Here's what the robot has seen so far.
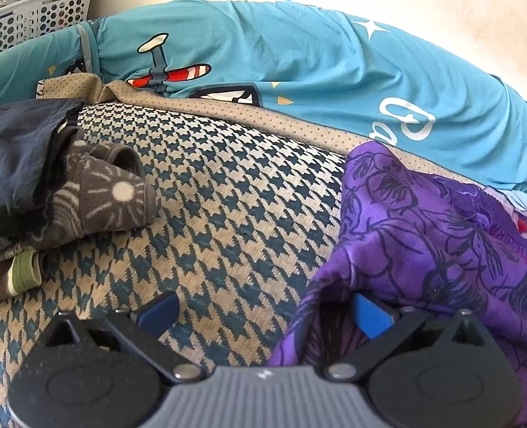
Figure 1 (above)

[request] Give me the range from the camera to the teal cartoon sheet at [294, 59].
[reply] Close to 297 mm.
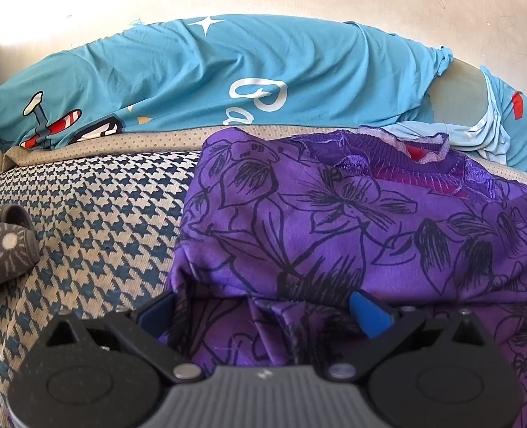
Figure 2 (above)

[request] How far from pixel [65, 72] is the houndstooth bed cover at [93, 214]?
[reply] Approximately 285 mm.
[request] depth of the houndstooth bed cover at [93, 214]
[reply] The depth is 215 mm.
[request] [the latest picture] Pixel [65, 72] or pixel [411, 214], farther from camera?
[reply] Pixel [65, 72] sits farther back.
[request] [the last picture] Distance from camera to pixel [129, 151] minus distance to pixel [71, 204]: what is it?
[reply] It's 91 mm farther away.
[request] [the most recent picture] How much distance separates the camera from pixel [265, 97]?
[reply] 311 mm, roughly.
